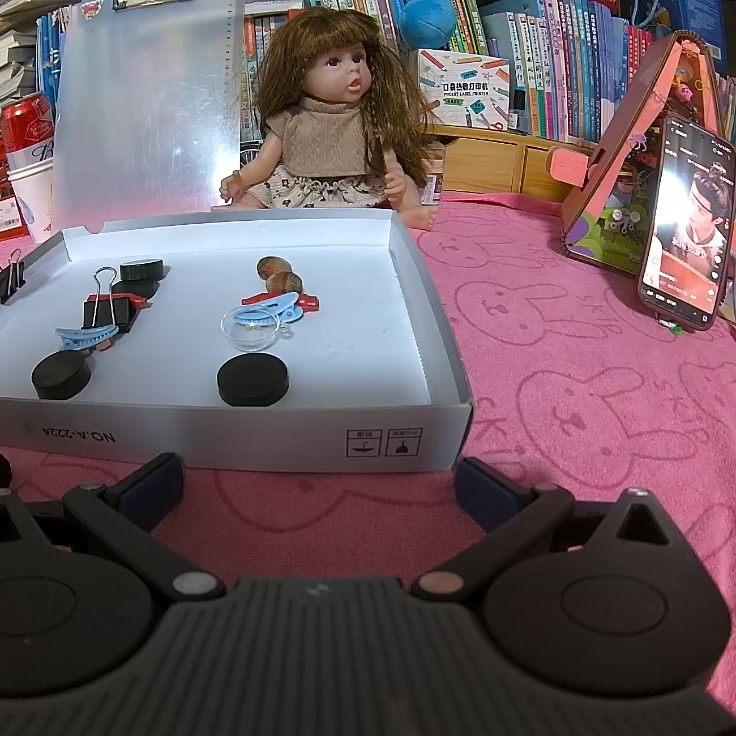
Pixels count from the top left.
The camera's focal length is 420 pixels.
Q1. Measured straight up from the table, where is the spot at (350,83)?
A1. It's 13.4 cm up.

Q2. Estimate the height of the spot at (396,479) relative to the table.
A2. It's 0.0 cm up.

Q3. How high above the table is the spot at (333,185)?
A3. Its height is 2.6 cm.

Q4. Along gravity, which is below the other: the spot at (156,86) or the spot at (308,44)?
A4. The spot at (156,86) is lower.

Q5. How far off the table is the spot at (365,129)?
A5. Its height is 8.7 cm.

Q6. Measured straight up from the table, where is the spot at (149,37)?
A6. Its height is 21.7 cm.

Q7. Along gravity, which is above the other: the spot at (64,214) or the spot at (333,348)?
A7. The spot at (64,214) is higher.

